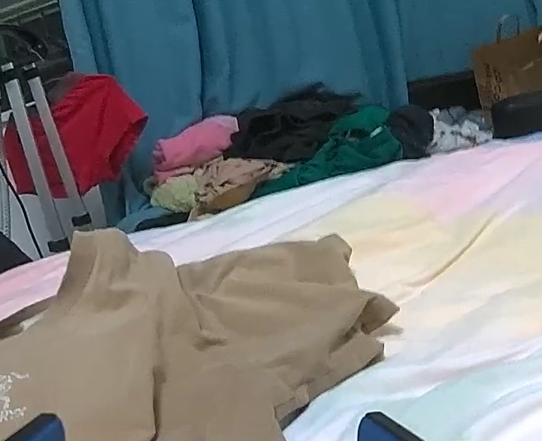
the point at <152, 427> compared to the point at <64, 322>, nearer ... The point at <152, 427>.
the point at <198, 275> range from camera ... 51.2 centimeters.
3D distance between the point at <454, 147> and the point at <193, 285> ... 110.0 centimeters.
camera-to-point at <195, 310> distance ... 46.0 centimeters.
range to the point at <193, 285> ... 49.9 centimeters.
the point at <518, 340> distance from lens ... 37.8 centimeters.
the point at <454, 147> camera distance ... 141.5 centimeters.
